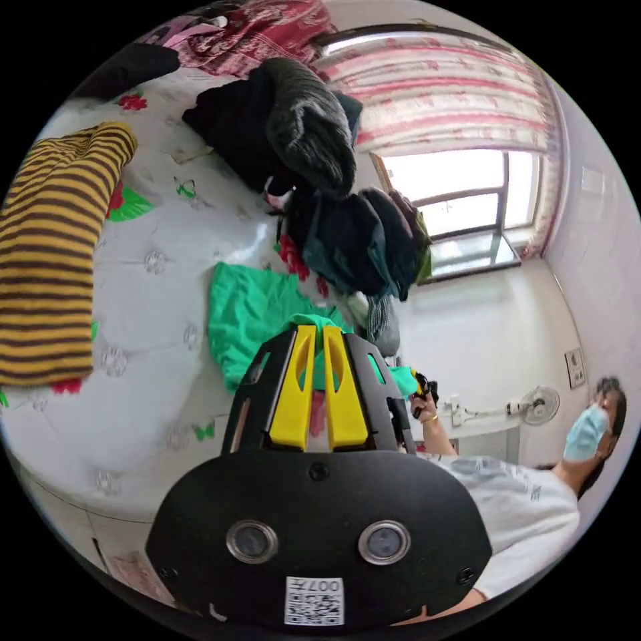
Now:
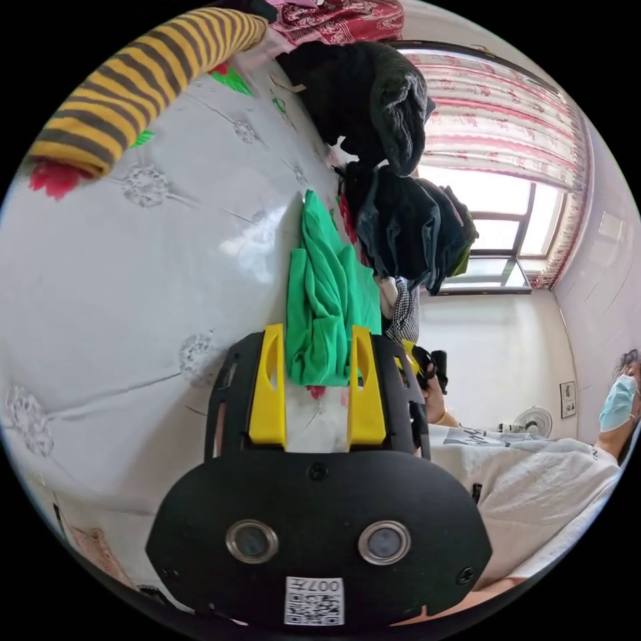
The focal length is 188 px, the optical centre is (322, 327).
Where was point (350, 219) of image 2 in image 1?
[297, 256]
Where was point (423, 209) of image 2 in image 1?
[365, 232]
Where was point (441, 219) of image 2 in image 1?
[386, 237]
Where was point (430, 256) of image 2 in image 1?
[384, 272]
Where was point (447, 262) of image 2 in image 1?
[403, 273]
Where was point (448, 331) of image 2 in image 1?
[443, 318]
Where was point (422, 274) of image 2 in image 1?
[382, 288]
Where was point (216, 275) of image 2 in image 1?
[169, 391]
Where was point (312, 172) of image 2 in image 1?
[237, 241]
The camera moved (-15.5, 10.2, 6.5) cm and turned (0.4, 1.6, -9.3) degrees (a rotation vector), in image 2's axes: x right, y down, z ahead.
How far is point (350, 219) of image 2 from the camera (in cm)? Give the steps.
In image 1: (297, 256)
Lens distortion: too large to triangulate
Estimated depth ≈ 55.3 cm
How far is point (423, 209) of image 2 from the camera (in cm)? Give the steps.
In image 1: (365, 232)
Lens distortion: too large to triangulate
Estimated depth ≈ 48.3 cm
